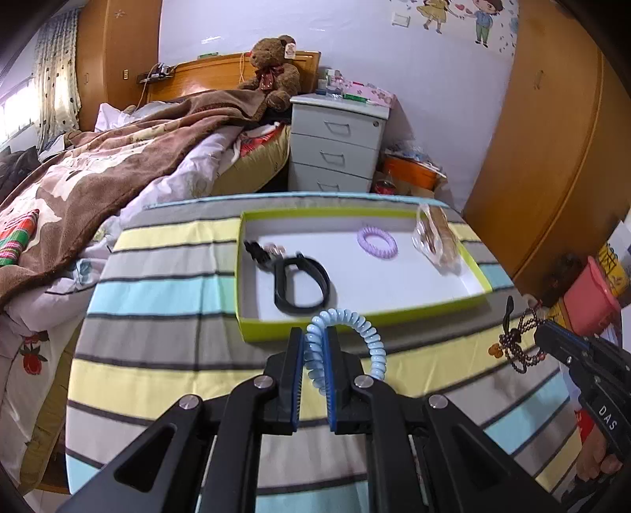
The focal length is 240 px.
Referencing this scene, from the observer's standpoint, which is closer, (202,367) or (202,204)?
(202,367)

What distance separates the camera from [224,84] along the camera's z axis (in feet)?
3.814

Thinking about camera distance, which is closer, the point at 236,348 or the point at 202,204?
the point at 236,348

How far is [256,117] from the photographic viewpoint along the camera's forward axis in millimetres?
883

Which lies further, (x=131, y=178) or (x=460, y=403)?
(x=131, y=178)

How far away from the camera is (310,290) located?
24.3cm

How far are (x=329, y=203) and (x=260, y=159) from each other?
628mm

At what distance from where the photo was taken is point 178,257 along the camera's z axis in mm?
256

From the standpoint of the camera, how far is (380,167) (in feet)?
3.741

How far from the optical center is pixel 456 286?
0.272m

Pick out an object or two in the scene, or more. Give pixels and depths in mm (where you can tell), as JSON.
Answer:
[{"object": "wooden wardrobe", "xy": [552, 158]}, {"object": "black band", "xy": [300, 282]}, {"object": "purple spiral hair tie", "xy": [378, 242]}, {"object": "lime green tray", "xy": [388, 283], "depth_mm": 262}, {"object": "light blue spiral hair tie", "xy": [367, 336]}, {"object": "grey nightstand", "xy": [335, 146], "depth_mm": 920}]

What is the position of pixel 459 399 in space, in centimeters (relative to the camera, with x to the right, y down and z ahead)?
(13.8, 12.0, 17.3)

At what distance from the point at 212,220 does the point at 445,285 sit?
0.316 m

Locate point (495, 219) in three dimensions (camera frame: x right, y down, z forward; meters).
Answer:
(0.839, -0.237, 0.855)

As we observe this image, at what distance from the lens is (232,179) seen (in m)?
0.743

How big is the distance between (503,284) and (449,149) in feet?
3.982

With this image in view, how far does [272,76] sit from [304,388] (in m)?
1.234

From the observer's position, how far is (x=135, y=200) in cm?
42.1
